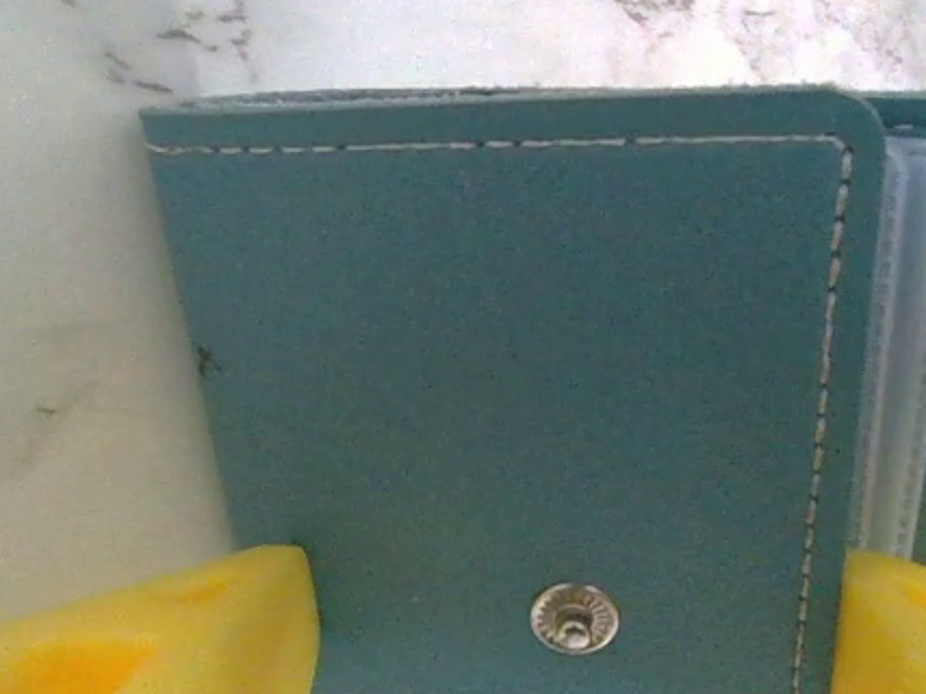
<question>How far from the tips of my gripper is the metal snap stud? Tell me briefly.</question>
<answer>Roughly 0.8 centimeters.</answer>
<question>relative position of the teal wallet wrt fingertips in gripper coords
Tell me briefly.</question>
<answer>Move 0.1 centimeters left, 2.5 centimeters up and 0.4 centimeters back.</answer>
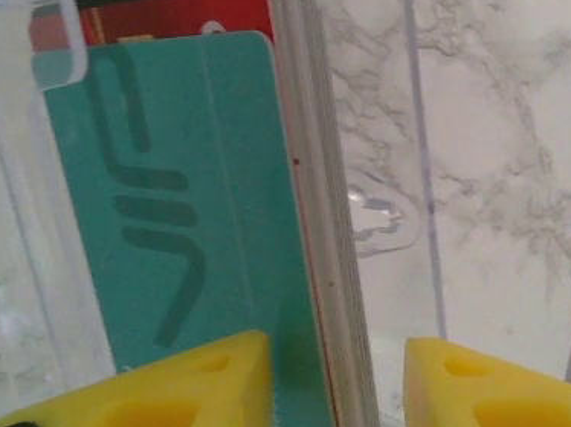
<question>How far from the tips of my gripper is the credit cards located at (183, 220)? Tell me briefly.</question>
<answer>Roughly 3.3 centimeters.</answer>
